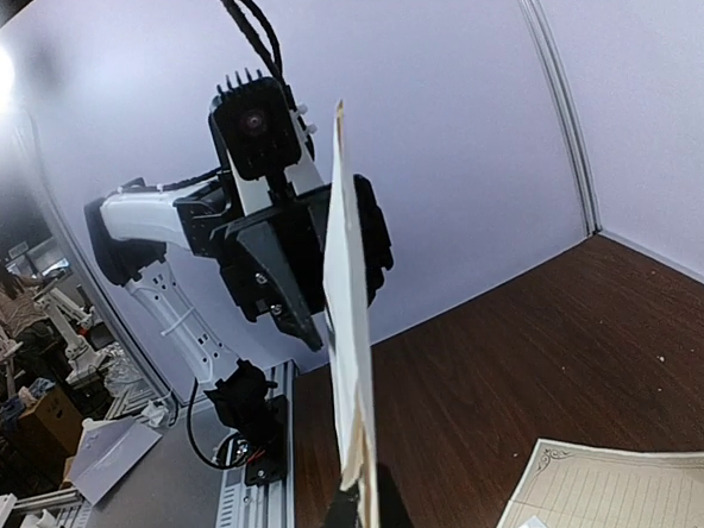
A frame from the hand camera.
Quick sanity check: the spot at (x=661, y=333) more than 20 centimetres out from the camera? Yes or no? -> yes
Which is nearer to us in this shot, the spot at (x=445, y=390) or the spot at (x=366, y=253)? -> the spot at (x=366, y=253)
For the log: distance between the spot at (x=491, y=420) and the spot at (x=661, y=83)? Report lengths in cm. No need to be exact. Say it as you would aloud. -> fifty-five centimetres
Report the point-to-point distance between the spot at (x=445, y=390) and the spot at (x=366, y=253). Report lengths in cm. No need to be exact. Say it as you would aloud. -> forty centimetres
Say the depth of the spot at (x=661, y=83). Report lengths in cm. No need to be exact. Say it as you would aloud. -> forty-four centimetres
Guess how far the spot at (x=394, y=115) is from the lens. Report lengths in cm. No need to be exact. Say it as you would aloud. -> sixty-eight centimetres
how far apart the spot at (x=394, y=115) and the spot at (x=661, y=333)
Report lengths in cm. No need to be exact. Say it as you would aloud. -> fifty-six centimetres
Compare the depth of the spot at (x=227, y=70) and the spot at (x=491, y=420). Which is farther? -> the spot at (x=227, y=70)
